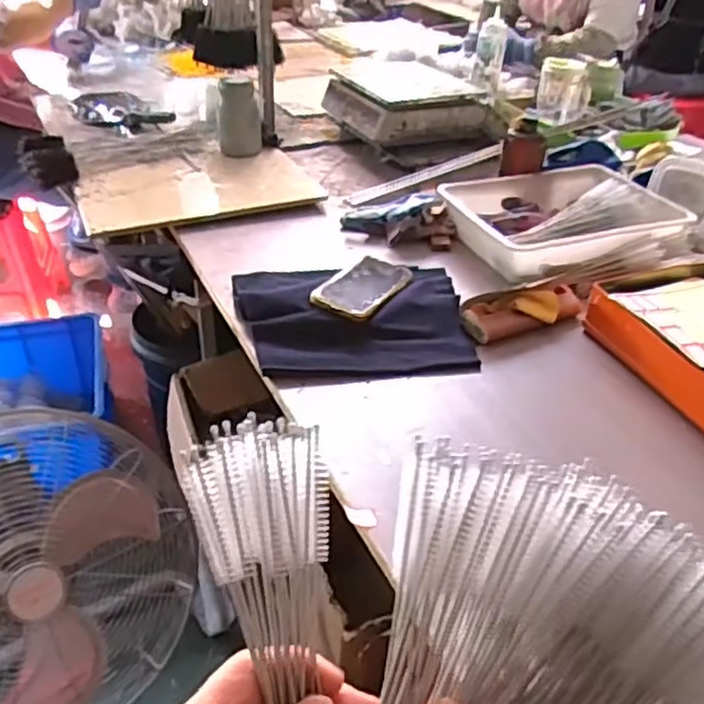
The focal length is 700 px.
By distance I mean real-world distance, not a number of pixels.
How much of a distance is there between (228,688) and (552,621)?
138 millimetres

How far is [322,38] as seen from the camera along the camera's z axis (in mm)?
2021

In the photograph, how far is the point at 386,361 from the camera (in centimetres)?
82.2

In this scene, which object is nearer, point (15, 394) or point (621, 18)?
point (15, 394)

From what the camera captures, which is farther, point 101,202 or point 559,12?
point 559,12

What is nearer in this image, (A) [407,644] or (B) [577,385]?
(A) [407,644]

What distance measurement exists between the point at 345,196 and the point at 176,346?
467 mm

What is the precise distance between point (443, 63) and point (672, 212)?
795mm

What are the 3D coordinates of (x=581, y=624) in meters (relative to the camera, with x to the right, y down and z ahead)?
(0.096, 0.113, 0.290)

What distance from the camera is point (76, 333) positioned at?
62.68 inches

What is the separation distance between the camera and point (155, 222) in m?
1.097

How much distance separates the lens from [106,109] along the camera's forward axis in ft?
4.606

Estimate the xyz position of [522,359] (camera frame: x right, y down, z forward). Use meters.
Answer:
(0.206, 0.009, 0.845)

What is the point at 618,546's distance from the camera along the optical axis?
0.957 ft

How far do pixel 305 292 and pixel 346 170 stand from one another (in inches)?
20.31

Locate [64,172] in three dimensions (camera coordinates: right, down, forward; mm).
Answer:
(-477, -297, 1153)

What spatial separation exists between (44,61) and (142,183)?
840 millimetres

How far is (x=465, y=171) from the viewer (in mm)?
1245

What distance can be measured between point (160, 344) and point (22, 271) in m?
0.604

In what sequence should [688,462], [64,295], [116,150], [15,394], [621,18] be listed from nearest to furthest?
[688,462] → [116,150] → [15,394] → [621,18] → [64,295]

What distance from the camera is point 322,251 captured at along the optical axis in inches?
41.47

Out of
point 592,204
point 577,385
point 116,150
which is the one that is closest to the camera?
point 577,385

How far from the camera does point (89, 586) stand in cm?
100.8
